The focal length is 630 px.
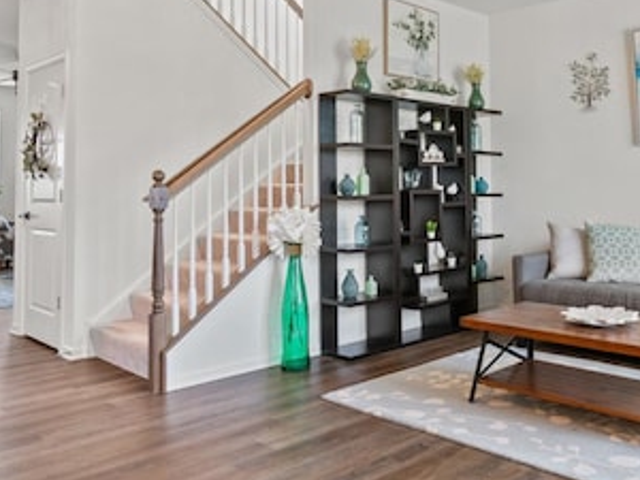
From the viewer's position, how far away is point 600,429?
9.01 feet

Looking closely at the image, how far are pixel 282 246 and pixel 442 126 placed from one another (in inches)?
67.2

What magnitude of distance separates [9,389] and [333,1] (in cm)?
317

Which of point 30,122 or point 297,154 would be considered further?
point 30,122

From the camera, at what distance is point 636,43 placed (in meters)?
4.38

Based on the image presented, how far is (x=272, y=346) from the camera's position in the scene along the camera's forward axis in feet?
14.1

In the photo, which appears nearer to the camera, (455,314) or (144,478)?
(144,478)

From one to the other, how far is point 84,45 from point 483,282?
3497mm

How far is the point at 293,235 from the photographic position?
412 cm

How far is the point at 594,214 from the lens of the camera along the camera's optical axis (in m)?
4.78

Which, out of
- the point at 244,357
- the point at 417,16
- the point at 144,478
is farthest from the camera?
the point at 417,16

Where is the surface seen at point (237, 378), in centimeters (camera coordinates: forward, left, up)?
(400, 46, -83)

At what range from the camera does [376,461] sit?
2615mm

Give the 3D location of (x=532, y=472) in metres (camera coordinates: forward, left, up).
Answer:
(2.41, -0.84, -0.92)

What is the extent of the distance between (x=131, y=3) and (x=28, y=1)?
3.24ft

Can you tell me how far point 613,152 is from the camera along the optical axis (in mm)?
4631

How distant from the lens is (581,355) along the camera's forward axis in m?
3.95

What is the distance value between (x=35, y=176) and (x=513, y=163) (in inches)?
150

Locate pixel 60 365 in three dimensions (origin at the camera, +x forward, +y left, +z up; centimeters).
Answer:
(452, 162, -81)

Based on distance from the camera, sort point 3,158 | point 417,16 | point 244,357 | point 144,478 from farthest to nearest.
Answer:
point 3,158 → point 417,16 → point 244,357 → point 144,478

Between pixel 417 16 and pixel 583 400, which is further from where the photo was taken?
pixel 417 16

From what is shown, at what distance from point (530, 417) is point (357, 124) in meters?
2.43

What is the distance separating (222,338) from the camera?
4.07 m
